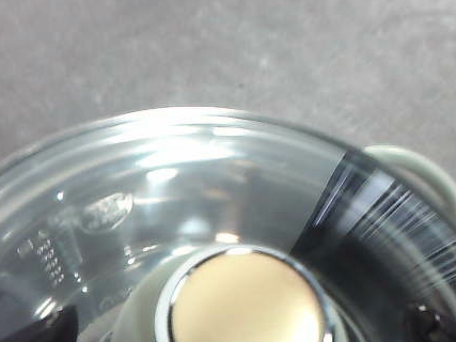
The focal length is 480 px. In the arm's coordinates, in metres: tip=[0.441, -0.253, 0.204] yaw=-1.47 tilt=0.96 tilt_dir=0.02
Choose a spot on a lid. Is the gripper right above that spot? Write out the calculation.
Lid: at (69, 226)
Spot straight below the gripper: (242, 318)
Gap right in the image ≈ -0.069 m
Gap up in the image ≈ 0.064 m
Image right, in the arm's axes = (cos(yaw), sin(yaw)) = (cos(-1.47), sin(-1.47)) = (0.101, -0.995)
Image up, in the arm's axes = (-sin(yaw), cos(yaw)) = (0.995, 0.101)
Move = gap right × image right + gap up × image up = -0.069 × (0.101, -0.995) + 0.064 × (0.995, 0.101) = (0.057, 0.075) m
Target = tip + move = (0.441, -0.253) + (0.057, 0.075) = (0.498, -0.178) m
Length of the move = √(0.057² + 0.075²) = 0.094 m
Lined up (within 0.02 m)? 0.094 ≥ 0.02, so no
